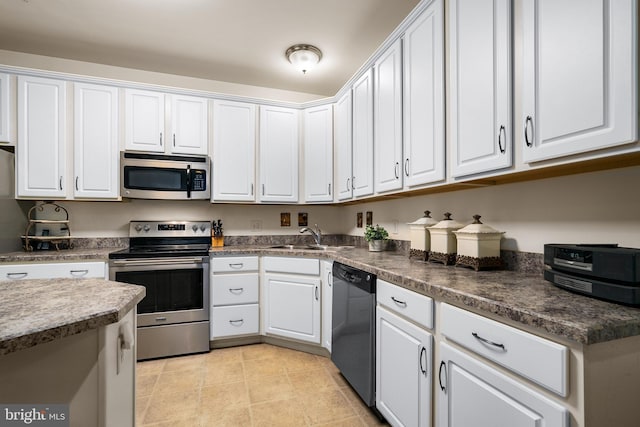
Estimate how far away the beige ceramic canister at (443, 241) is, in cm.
174.5
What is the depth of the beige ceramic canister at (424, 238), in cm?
195.7
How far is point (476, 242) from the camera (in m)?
1.534
